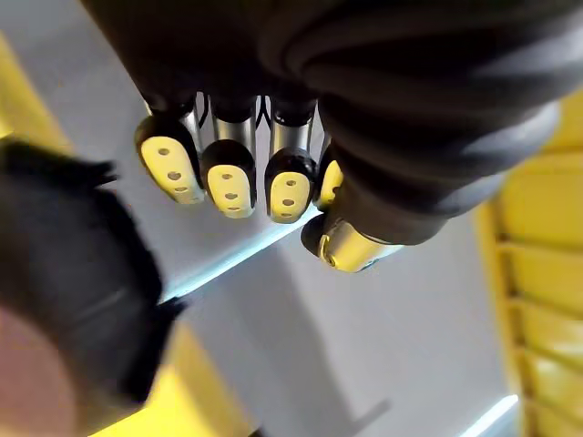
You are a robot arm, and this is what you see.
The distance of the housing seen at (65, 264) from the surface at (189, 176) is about 7.6 cm.
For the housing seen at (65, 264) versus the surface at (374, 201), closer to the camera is the surface at (374, 201).
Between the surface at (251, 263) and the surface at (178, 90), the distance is 68.1 cm.
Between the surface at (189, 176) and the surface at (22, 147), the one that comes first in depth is the surface at (189, 176).
